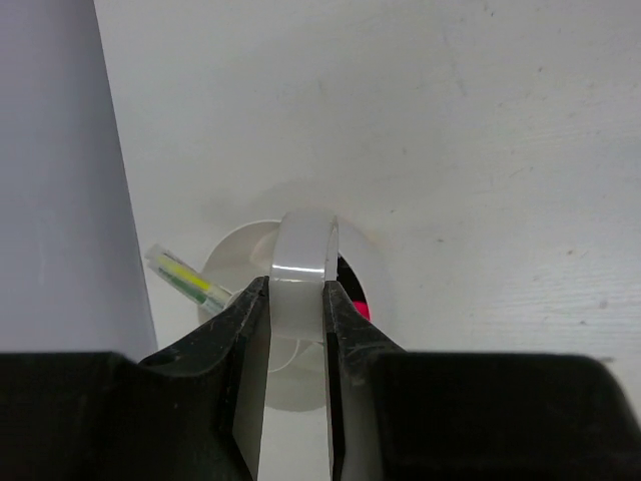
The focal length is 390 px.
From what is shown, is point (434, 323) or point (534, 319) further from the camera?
point (434, 323)

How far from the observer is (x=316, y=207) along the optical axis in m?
0.370

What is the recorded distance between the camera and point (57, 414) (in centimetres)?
3.2

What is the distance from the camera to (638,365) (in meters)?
0.286

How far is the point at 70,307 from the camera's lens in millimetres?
431

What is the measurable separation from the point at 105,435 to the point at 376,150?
0.327 meters

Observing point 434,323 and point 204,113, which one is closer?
point 434,323

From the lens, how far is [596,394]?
3.2cm

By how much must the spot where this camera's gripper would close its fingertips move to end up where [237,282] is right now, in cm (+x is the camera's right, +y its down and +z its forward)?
(-5.8, 1.5, 18.2)

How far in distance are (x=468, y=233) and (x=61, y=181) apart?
1.403 ft

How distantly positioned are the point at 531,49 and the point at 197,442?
336 millimetres

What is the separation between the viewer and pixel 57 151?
1.421 ft

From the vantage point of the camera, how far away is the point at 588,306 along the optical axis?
11.54 inches

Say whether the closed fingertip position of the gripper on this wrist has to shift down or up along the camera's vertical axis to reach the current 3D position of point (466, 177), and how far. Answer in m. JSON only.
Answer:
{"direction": "up", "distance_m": 0.070}

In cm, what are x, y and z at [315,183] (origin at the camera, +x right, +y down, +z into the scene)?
(0.3, -5.6, 36.7)

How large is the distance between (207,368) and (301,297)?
7.7 centimetres

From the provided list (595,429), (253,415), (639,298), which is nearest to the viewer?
(595,429)

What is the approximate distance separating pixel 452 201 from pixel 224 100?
0.242 metres

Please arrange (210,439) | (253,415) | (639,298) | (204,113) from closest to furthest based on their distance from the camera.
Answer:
1. (210,439)
2. (253,415)
3. (639,298)
4. (204,113)

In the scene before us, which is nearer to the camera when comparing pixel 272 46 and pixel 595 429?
pixel 595 429

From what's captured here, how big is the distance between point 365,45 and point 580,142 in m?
0.185

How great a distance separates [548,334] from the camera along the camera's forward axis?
30.7 centimetres

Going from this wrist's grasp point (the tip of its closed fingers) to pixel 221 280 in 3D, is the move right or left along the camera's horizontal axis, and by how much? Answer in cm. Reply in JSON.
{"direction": "left", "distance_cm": 6.8}

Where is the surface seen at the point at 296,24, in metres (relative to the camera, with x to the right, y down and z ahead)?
(-0.015, -0.199, 0.354)

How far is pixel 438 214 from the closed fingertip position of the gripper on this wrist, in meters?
0.214

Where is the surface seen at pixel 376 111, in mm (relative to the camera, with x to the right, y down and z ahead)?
(54, -114, 337)

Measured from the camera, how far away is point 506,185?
0.305 m
